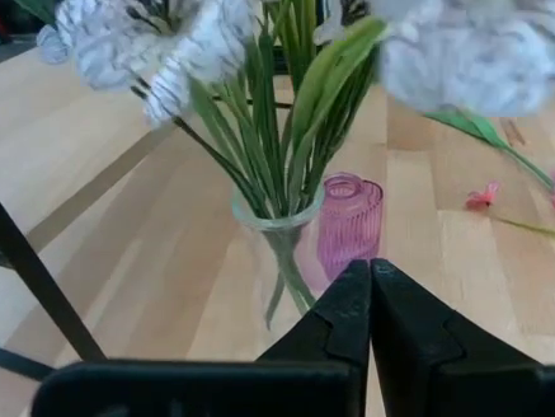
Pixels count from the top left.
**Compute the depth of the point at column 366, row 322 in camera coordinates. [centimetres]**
7.0 centimetres.

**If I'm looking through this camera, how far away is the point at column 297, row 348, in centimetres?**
6.1 centimetres.

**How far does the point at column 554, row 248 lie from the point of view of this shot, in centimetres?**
33.2 centimetres.

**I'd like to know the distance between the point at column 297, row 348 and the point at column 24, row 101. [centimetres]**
30.3 centimetres.

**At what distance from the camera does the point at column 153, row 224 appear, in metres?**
0.412 metres.

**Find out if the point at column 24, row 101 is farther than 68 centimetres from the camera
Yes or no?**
No.

